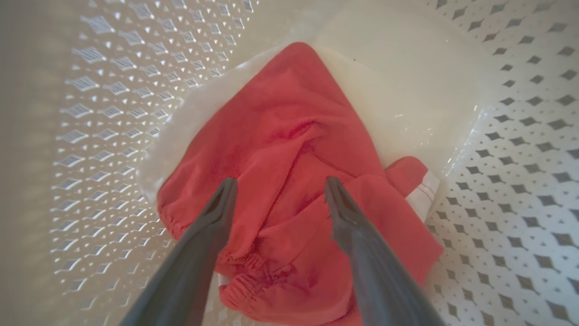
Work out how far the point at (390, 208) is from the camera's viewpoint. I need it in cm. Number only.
13.7

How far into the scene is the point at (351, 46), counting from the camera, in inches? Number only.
6.2

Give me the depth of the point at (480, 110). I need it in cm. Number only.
13.7

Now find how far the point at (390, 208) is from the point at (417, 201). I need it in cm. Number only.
3.3

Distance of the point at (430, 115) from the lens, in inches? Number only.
6.2

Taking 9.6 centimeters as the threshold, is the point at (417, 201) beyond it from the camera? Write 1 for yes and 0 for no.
1

